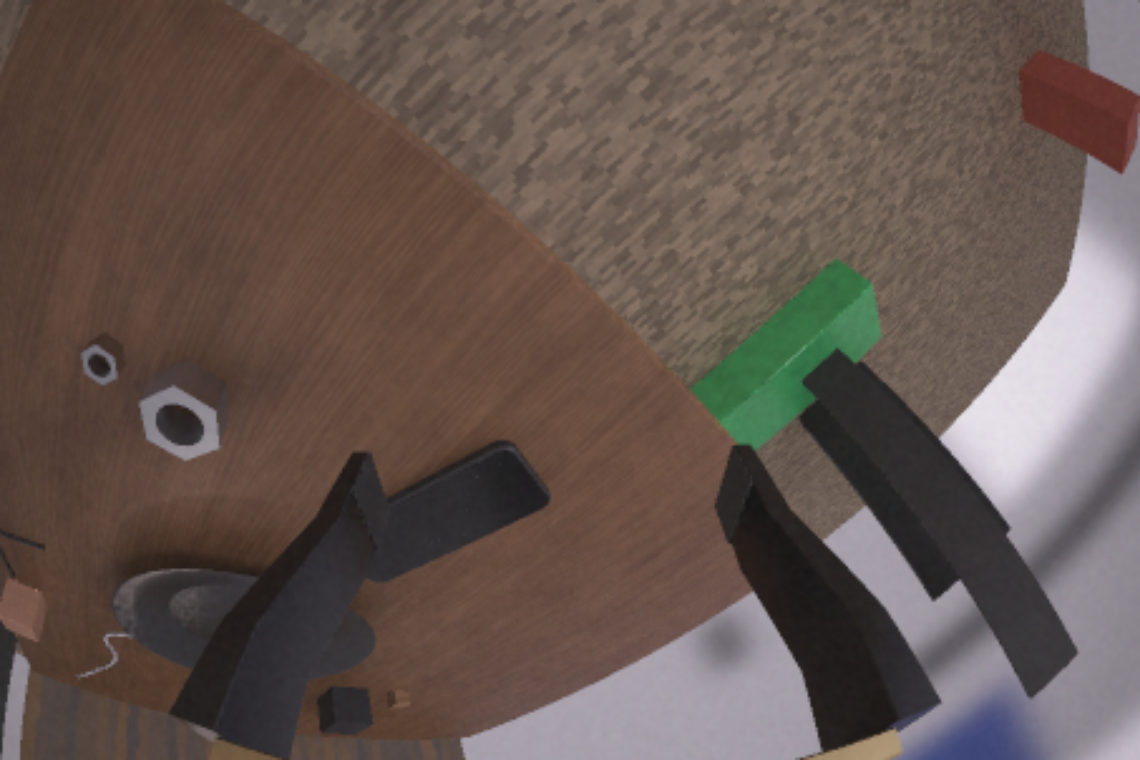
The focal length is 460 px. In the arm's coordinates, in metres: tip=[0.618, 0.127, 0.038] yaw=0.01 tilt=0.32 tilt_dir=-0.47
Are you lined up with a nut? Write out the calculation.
Nut: at (174, 421)
Going straight down, the gripper lands at: (485, 311)
Gap right in the image ≈ -0.157 m
Gap up in the image ≈ -0.011 m
Image right, in the arm's axes = (cos(yaw), sin(yaw)) = (cos(0.01), sin(0.01)) = (1.000, 0.010)
Image up, in the arm's axes = (-sin(yaw), cos(yaw)) = (-0.010, 1.000)
Move = gap right · image right + gap up · image up = -0.157 · (1.000, 0.010) + (-0.011) · (-0.010, 1.000) = (-0.157, -0.013) m
New position = tip + move = (0.618, 0.127) + (-0.157, -0.013) = (0.461, 0.114) m
Length of the move = √((-0.157)² + (-0.013)²) = 0.158 m
Lined up (within 0.02 m)? 0.158 ≥ 0.02, so no
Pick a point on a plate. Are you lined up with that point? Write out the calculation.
Plate: at (200, 607)
Going straight down, the gripper lands at: (485, 311)
Gap right in the image ≈ -0.265 m
Gap up in the image ≈ -0.189 m
Image right, in the arm's axes = (cos(yaw), sin(yaw)) = (cos(0.01), sin(0.01)) = (1.000, 0.010)
Image up, in the arm's axes = (-sin(yaw), cos(yaw)) = (-0.010, 1.000)
Move = gap right · image right + gap up · image up = -0.265 · (1.000, 0.010) + (-0.189) · (-0.010, 1.000) = (-0.263, -0.192) m
New position = tip + move = (0.618, 0.127) + (-0.263, -0.192) = (0.355, -0.065) m
Length of the move = √((-0.263)² + (-0.192)²) = 0.326 m
Lined up (within 0.02 m)? 0.326 ≥ 0.02, so no
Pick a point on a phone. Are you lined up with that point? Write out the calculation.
Phone: at (456, 509)
Going straight down, the gripper lands at: (485, 311)
Gap right in the image ≈ -0.033 m
Gap up in the image ≈ -0.122 m
Image right, in the arm's axes = (cos(yaw), sin(yaw)) = (cos(0.01), sin(0.01)) = (1.000, 0.010)
Image up, in the arm's axes = (-sin(yaw), cos(yaw)) = (-0.010, 1.000)
Move = gap right · image right + gap up · image up = -0.033 · (1.000, 0.010) + (-0.122) · (-0.010, 1.000) = (-0.032, -0.122) m
New position = tip + move = (0.618, 0.127) + (-0.032, -0.122) = (0.586, 0.005) m
Length of the move = √((-0.032)² + (-0.122)²) = 0.126 m
Lined up (within 0.02 m)? 0.126 ≥ 0.02, so no
